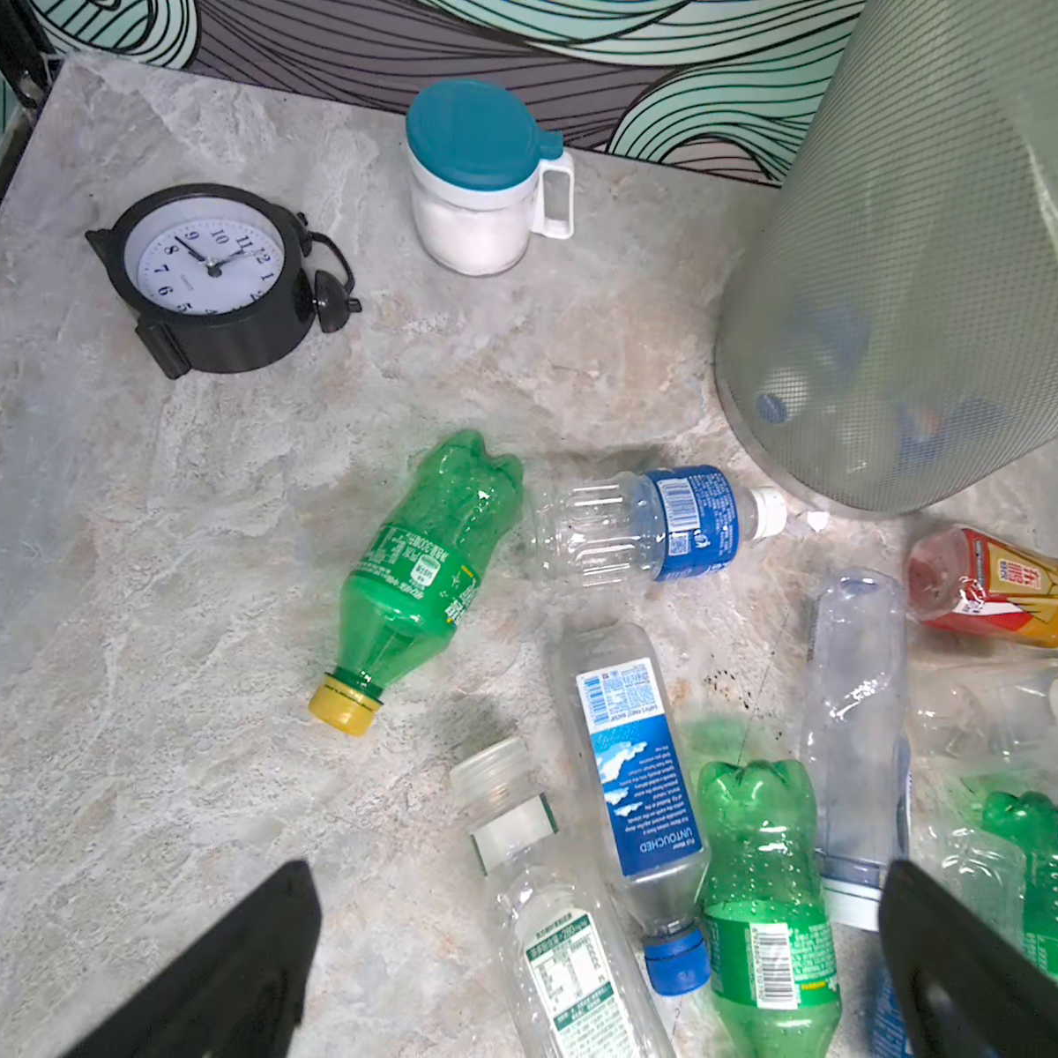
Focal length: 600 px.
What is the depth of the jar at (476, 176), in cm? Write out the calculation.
Actual span ≈ 10.7 cm
Opposite edges: (411, 183), (573, 167)
Apparent span = √((573 − 411)² + (183 − 167)²) = 163 px
Depth = focal length × actual span / apparent span = 600 × 10.7 / 163 = 39.4 cm
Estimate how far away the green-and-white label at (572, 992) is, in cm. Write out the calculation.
Actual span ≈ 2.9 cm
Opposite edges: (543, 1003), (610, 979)
Apparent span = √((610 − 543)² + (1003 − 979)²) = 71 px
Depth = focal length × actual span / apparent span = 600 × 2.9 / 71 = 24.5 cm
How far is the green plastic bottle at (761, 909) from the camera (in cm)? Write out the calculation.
Actual span ≈ 5.7 cm
Opposite edges: (704, 917), (823, 902)
Apparent span = √((823 − 704)² + (917 − 902)²) = 120 px
Depth = focal length × actual span / apparent span = 600 × 5.7 / 120 = 28.5 cm
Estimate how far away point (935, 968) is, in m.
0.08
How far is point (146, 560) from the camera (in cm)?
32.8
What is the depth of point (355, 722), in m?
0.29
